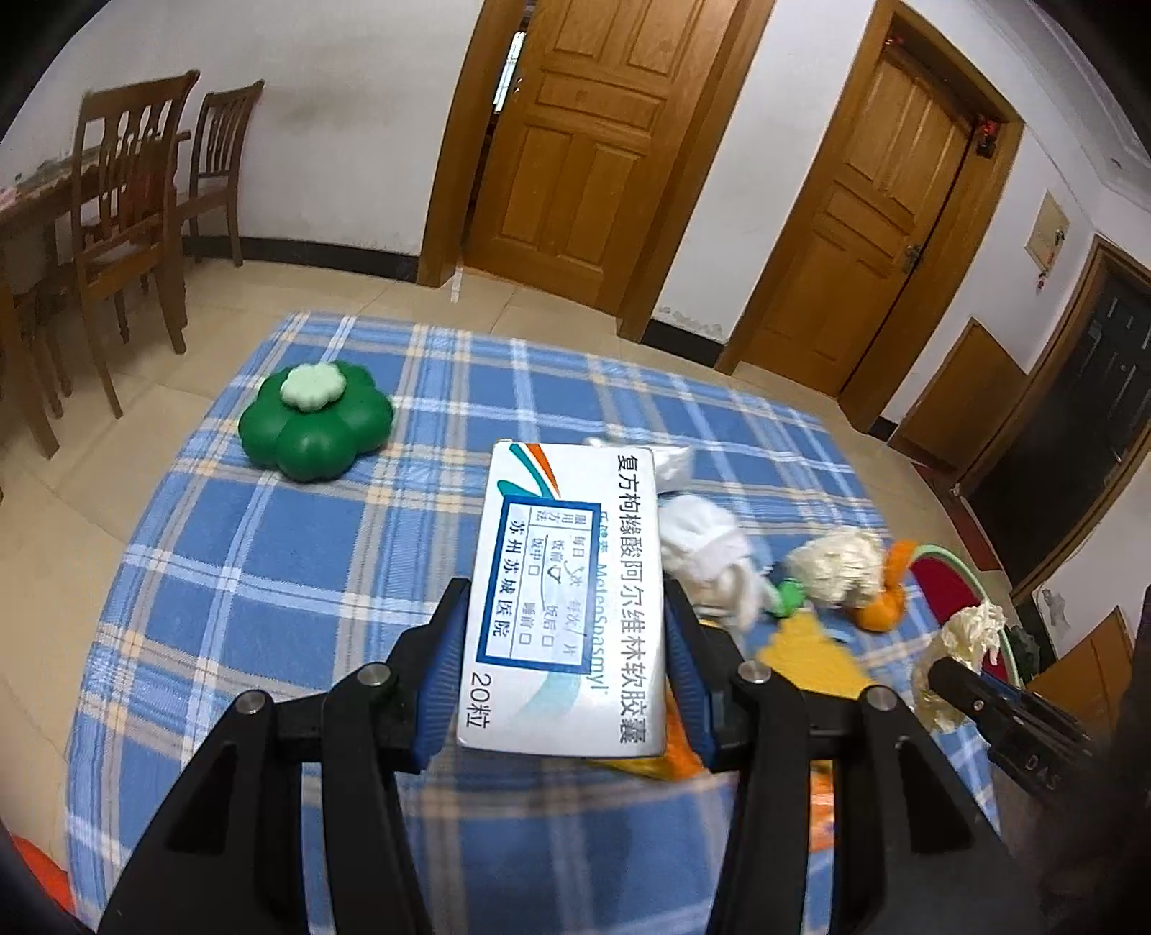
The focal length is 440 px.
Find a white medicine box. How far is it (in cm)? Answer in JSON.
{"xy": [565, 611], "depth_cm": 10.2}
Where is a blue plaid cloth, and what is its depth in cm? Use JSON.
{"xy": [249, 579], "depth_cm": 16.4}
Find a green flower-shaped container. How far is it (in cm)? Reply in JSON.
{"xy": [309, 446], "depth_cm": 20.2}
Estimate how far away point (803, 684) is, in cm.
14.3
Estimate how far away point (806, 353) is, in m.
1.981
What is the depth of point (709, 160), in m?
1.244
